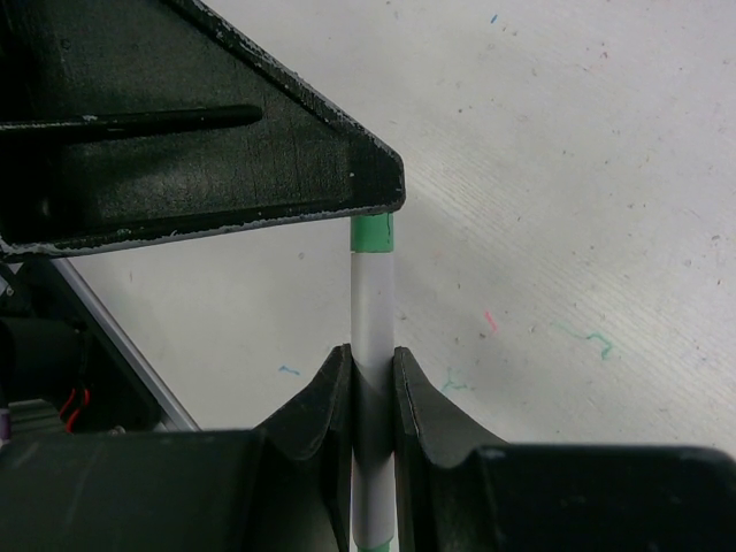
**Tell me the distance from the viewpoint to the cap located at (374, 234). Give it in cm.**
About 12.4 cm

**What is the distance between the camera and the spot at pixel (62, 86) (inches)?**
About 3.4 in

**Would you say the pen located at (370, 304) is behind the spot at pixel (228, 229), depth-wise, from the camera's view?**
Yes

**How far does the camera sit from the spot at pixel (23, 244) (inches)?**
About 3.3 in

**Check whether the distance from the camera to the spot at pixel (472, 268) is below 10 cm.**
No

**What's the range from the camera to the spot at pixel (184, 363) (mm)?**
About 341 mm

